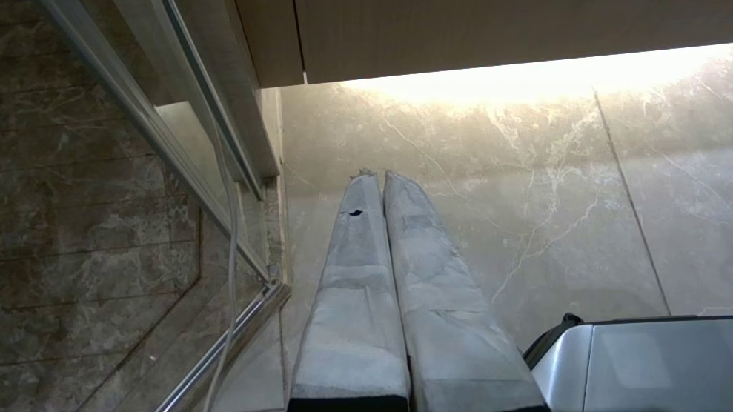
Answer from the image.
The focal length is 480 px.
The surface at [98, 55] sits 0.22m from the camera.
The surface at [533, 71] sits 0.90m from the camera.
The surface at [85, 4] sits 0.22m from the camera.
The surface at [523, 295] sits 0.75m from the camera.
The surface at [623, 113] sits 0.88m from the camera.
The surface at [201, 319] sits 0.68m from the camera.
